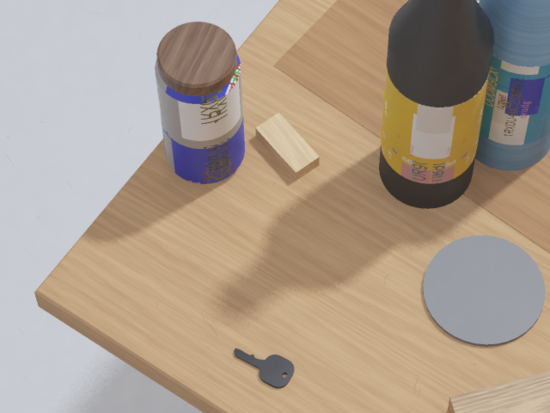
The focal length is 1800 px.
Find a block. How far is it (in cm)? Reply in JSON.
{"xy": [287, 146], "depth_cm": 145.2}
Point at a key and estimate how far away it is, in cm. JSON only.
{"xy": [270, 368], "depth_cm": 136.7}
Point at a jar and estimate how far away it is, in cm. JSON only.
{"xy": [200, 101], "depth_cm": 134.0}
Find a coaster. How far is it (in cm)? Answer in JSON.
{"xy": [484, 291], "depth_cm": 139.6}
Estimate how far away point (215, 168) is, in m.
1.425
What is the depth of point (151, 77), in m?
2.569
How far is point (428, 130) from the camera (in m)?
1.334
